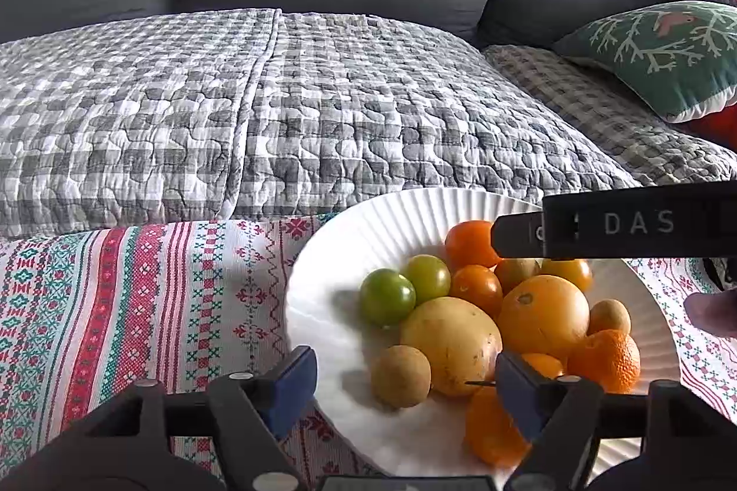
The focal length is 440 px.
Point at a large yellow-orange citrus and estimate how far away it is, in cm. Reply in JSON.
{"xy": [543, 318], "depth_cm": 20.8}
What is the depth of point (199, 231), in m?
0.259
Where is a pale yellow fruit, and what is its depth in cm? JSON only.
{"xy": [452, 345], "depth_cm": 18.9}
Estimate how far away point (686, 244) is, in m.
0.091
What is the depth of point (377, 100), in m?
0.340
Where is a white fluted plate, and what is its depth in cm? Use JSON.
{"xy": [331, 265], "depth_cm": 22.5}
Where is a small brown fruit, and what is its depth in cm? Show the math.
Pixel: (400, 375)
Edges: (400, 345), (400, 409)
Span in the image = 409 - 345 = 64 px
Actual span ≈ 2.7 cm
Depth = focal length * actual span / span in the image = 440 * 2.7 / 64 = 18.6 cm
